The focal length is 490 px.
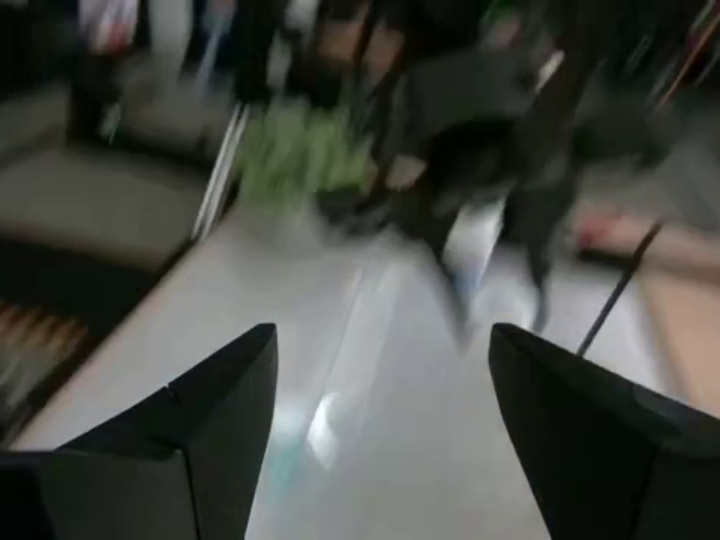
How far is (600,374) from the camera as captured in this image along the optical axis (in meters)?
0.080

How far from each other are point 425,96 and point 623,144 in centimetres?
10.1

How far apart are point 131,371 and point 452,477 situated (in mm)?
274

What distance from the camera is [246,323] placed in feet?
1.565

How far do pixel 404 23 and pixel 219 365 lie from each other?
0.823 feet

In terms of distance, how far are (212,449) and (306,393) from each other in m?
0.358

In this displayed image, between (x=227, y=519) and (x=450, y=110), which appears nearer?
(x=227, y=519)

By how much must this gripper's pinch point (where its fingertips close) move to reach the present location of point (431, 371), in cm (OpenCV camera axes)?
(5.8, 7.6, 34.9)

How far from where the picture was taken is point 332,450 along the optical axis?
374 millimetres

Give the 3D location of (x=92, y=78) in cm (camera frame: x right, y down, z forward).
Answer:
(-38.3, -27.4, 68.7)

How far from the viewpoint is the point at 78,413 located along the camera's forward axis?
36.7 cm

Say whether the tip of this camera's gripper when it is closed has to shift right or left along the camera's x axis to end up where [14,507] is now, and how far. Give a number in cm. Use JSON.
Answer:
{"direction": "left", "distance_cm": 3.3}

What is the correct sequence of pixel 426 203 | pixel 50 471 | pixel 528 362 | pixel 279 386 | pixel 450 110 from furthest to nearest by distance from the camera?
pixel 279 386, pixel 426 203, pixel 450 110, pixel 528 362, pixel 50 471

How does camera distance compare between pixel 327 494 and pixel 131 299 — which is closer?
pixel 327 494

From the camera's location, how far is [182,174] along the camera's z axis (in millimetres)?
706

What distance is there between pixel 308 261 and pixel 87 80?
0.433m

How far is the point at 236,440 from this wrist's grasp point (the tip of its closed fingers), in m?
0.044

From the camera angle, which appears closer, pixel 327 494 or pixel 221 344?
pixel 327 494

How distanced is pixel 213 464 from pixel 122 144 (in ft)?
2.545

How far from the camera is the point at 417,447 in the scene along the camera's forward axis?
1.269 feet

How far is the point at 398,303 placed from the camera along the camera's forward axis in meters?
0.535

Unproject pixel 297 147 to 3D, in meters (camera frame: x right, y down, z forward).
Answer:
(-0.067, -0.131, 0.524)

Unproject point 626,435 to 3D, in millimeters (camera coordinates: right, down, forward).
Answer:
(35, 22, 64)

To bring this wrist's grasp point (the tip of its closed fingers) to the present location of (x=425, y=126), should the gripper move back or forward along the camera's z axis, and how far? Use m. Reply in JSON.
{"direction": "forward", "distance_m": 0.141}

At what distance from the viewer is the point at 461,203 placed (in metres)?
0.271

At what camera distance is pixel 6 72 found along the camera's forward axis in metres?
2.292

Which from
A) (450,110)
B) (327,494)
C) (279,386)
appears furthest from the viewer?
(279,386)
